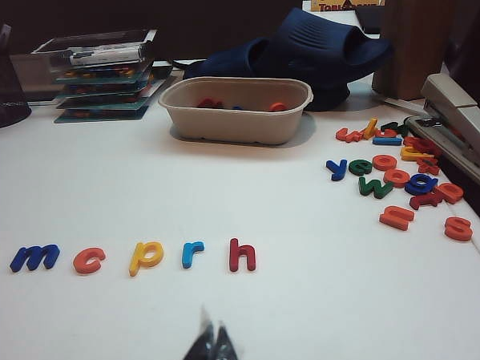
1. What side-to-side motion aligns the claw with the stapler at pixel (460,120)?
21.9 centimeters right
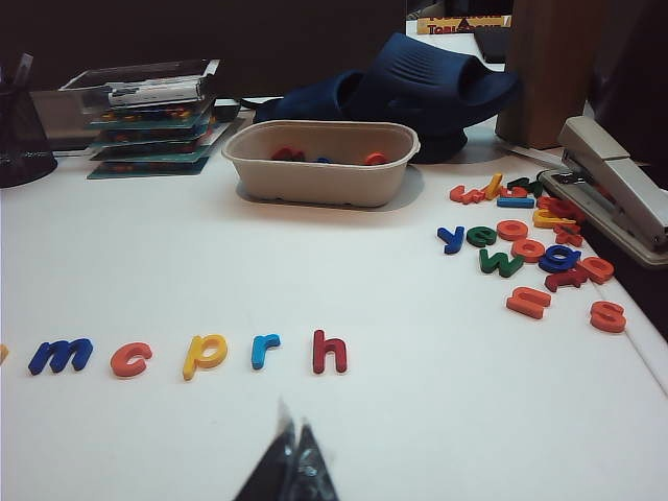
2. What side-to-side motion aligns the claw with the grey stapler at pixel (616,190)?
21.9 centimeters right
